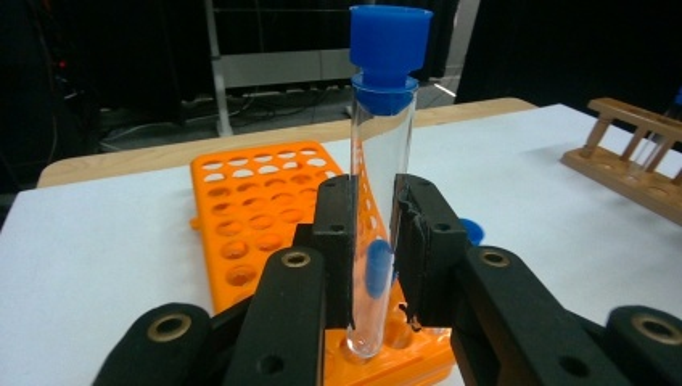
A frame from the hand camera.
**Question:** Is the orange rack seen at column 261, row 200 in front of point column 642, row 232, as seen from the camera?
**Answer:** Yes

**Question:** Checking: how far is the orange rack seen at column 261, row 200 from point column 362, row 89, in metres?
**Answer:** ~0.220 metres

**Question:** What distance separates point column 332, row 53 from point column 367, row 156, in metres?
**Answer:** ~1.850 metres

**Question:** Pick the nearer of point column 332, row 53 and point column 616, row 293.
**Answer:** Point column 616, row 293

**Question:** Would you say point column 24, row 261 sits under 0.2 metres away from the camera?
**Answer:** No

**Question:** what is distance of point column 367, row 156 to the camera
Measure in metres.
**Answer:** ~0.073 metres

